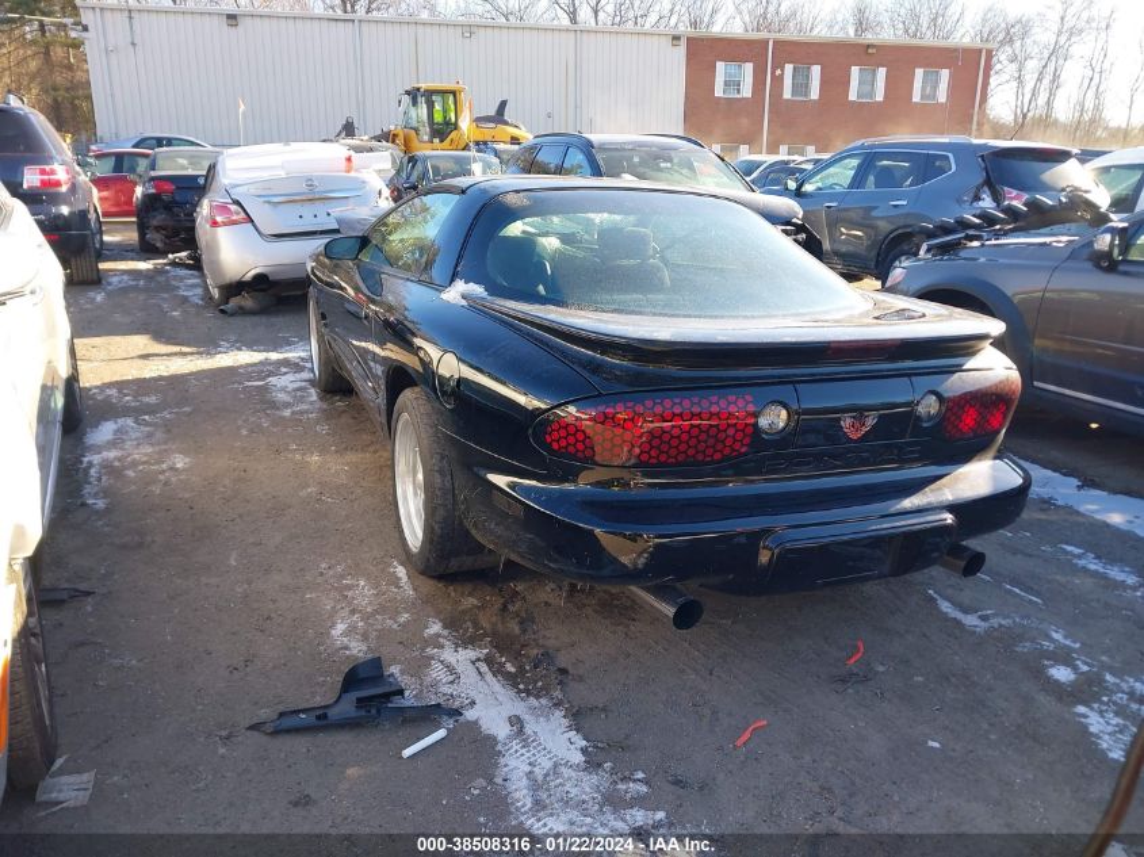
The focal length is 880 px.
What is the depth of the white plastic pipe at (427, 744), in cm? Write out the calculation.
Endpoints: (401, 756), (448, 730)
True size ≈ 15.7 cm
Size in pixels = √((448 − 401)² + (756 − 730)²) = 54 px
Depth = focal length × true size / size in pixels = 880 × 15.7 / 54 = 255.9 cm
